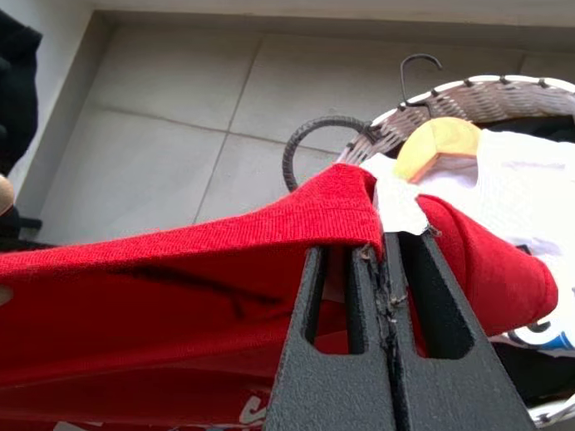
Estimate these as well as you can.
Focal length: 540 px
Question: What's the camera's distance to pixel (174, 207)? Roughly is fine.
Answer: ~131 cm

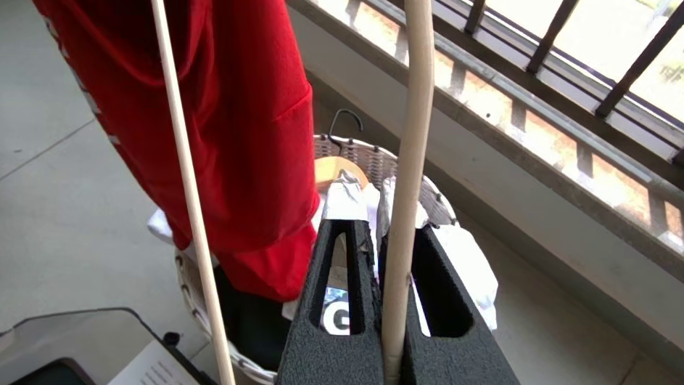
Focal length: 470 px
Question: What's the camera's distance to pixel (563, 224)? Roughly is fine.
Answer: ~86 cm

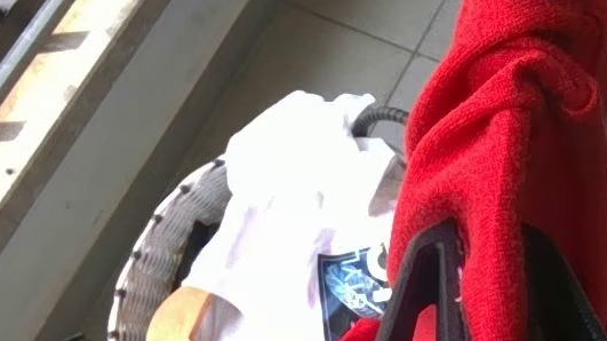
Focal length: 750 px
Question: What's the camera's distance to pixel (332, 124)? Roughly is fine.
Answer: ~73 cm

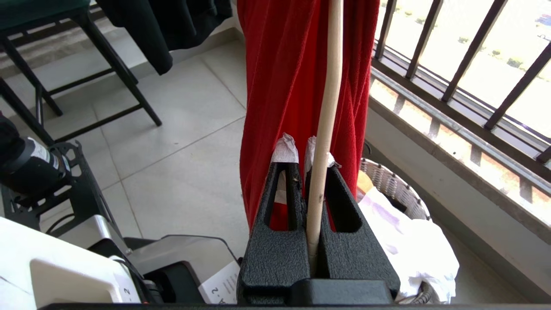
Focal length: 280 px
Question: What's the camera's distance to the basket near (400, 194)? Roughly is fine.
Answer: ~66 cm

